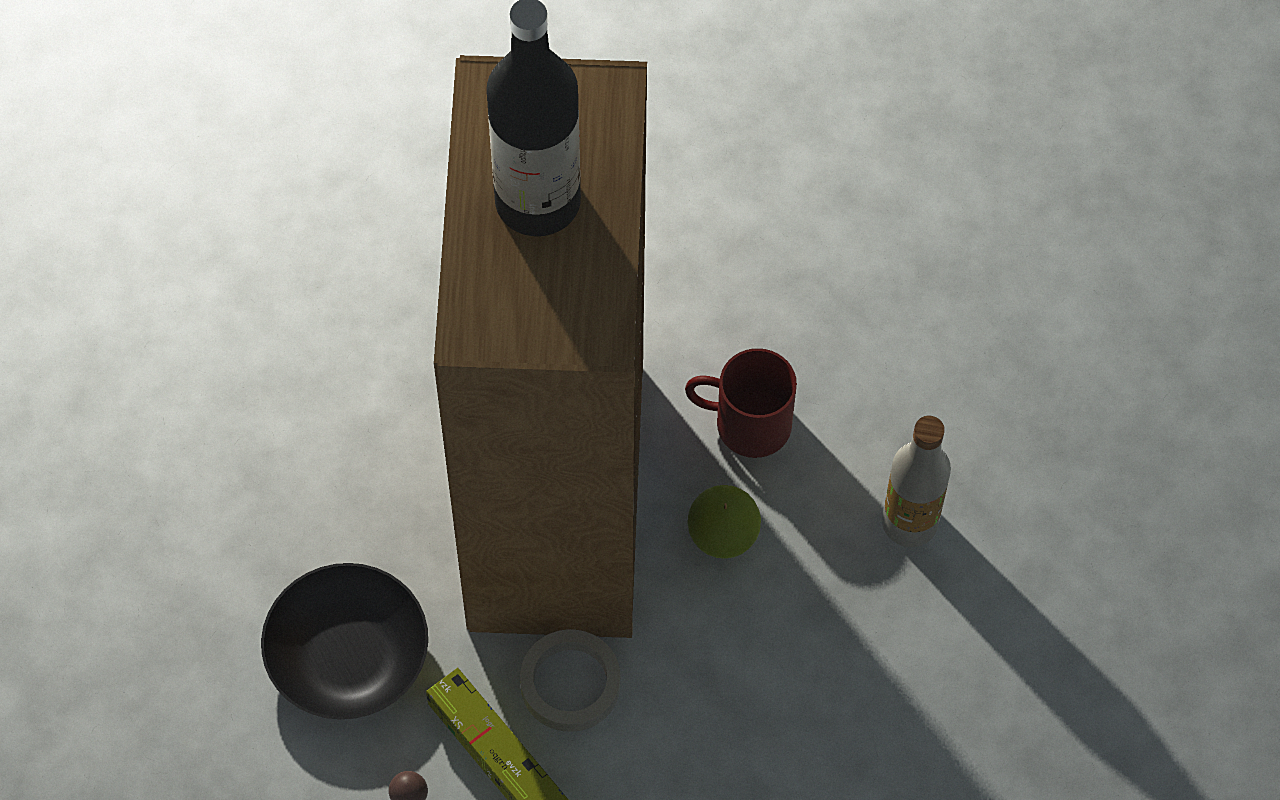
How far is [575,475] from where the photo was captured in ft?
9.459

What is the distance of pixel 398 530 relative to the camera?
10.837 ft

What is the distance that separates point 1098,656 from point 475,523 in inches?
27.50

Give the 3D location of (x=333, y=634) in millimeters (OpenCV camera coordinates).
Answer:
(-319, 244, 3248)

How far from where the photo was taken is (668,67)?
3.551 m

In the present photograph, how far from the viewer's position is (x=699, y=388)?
11.078 ft

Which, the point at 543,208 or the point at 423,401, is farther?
the point at 423,401

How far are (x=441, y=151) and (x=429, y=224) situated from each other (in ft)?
0.308

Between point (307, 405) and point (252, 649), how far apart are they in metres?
0.284

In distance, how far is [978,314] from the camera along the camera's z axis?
3417 mm

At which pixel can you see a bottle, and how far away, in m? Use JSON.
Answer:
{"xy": [534, 129], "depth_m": 2.574}

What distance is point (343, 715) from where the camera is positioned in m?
3.181

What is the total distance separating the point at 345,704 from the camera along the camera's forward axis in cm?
320.6

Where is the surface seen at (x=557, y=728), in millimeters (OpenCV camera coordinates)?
(-85, 337, 3203)

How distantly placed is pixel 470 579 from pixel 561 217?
1.749 feet

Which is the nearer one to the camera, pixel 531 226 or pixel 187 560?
pixel 531 226

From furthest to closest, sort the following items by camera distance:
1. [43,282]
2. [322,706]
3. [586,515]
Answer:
[43,282] → [322,706] → [586,515]

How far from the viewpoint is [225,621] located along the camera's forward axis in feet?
10.688
